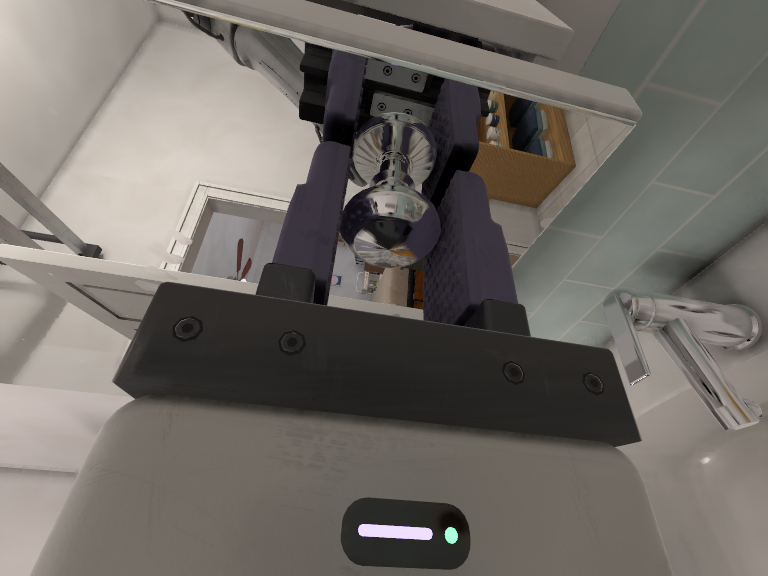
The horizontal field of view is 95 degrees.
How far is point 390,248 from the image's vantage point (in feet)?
0.38

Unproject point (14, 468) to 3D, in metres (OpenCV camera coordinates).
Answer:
(-1.358, 0.663, 1.285)

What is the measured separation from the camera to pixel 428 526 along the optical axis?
0.167 feet

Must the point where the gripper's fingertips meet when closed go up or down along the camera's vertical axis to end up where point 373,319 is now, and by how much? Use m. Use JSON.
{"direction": "down", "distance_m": 0.038}

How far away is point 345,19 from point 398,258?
0.07 metres

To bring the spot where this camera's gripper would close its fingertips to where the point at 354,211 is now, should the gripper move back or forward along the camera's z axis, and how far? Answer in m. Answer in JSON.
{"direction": "back", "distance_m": 0.018}

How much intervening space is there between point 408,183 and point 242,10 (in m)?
0.07

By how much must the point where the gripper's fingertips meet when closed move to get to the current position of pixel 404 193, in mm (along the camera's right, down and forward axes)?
(3, 3, -22)

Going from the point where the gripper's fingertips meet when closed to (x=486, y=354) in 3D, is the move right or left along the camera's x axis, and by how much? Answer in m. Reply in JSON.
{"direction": "right", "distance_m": 0.018}

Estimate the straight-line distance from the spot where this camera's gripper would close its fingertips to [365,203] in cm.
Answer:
2.3

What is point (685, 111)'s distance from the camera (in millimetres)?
300

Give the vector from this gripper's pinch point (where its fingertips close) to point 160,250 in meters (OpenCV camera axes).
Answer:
(-0.112, 0.014, 0.043)

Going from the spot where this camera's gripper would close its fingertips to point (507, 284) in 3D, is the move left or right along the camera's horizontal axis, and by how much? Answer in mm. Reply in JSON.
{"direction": "right", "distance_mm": 29}

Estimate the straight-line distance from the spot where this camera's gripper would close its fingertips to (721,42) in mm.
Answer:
323

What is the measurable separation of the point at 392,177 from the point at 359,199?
0.02 m

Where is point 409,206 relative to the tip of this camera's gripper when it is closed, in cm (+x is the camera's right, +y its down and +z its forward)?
(0.5, 0.7, -2.2)

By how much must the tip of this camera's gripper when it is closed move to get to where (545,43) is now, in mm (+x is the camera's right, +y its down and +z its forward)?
(70, -78, 29)

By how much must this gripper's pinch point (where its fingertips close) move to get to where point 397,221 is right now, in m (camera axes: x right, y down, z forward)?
(0.001, 0.012, -0.021)

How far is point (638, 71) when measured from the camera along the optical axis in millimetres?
278

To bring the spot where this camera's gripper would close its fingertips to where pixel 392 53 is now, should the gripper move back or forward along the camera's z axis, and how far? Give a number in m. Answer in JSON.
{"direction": "back", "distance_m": 0.031}
